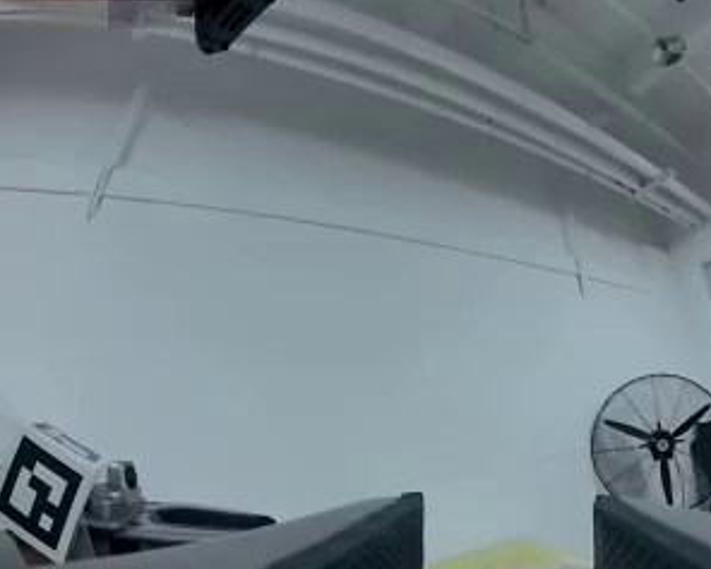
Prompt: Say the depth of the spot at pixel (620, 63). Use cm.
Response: It's about 213.2 centimetres away.

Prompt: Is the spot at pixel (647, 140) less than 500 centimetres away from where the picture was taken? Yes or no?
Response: Yes.

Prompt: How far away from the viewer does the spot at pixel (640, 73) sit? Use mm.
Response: Roughly 1956 millimetres.

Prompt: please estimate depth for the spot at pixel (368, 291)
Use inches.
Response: The camera is 63.9 inches from the spot at pixel (368, 291).

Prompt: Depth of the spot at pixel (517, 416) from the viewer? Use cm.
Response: About 152.7 centimetres.

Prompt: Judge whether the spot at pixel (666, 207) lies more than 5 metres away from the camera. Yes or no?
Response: No.

